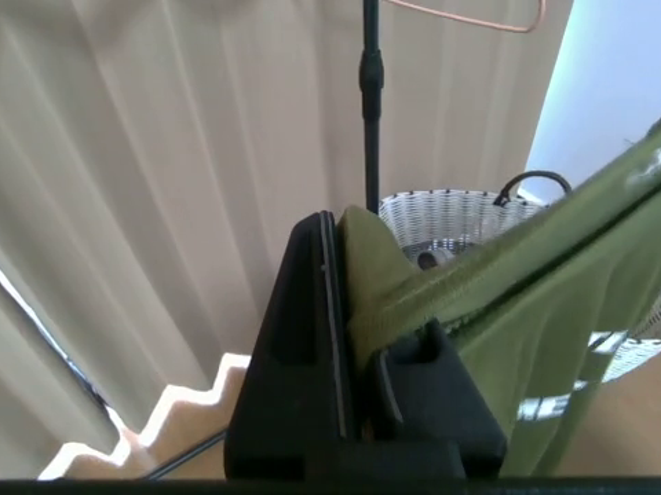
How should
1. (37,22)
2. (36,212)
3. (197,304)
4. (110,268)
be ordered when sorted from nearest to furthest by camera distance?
(37,22) < (36,212) < (110,268) < (197,304)

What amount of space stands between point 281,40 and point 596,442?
1046 mm

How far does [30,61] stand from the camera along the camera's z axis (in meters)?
0.55

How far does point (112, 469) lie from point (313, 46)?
3.369 feet

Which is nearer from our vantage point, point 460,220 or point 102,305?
point 102,305

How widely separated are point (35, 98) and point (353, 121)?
56.5 cm

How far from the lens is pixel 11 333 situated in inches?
29.29

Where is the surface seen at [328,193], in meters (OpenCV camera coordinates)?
(-0.007, -0.121, 1.001)

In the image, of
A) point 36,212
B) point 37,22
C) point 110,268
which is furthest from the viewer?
point 110,268

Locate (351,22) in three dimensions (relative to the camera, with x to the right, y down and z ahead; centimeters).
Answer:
(3.6, -40.1, 80.9)

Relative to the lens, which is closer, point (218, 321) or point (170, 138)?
point (170, 138)

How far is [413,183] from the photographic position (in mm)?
1155

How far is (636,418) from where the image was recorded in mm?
1055

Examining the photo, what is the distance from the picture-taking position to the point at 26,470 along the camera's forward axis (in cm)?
95.0

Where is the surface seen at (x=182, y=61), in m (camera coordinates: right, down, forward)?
(-0.221, -0.278, 0.661)

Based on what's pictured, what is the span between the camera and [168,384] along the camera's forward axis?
1.09 metres

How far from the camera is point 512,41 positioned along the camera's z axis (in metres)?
1.10

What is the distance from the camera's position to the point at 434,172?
118.0 cm

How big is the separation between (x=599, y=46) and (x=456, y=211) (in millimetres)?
602

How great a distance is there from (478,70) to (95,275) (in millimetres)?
939

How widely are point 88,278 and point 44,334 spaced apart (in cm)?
12.5

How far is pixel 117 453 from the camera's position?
104.9 cm

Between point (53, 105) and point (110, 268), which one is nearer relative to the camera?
point (53, 105)
